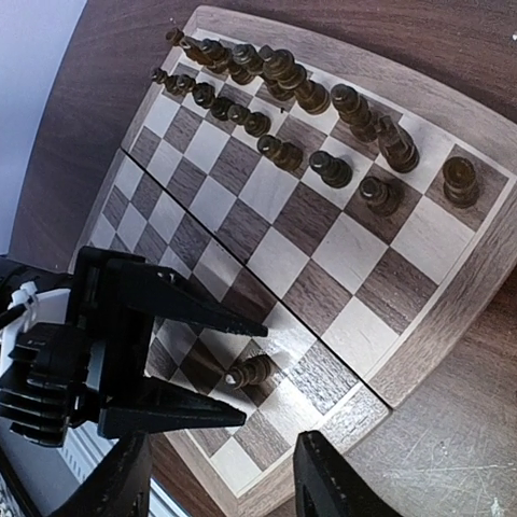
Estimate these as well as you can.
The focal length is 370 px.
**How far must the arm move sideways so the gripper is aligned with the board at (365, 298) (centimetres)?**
7.0 centimetres to the right

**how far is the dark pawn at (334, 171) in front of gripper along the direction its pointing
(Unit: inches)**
4.1 inches

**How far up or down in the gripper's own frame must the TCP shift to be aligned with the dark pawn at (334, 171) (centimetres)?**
5.7 centimetres up

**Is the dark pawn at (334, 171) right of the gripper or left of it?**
Right

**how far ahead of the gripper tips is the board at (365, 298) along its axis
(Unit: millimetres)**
82 millimetres

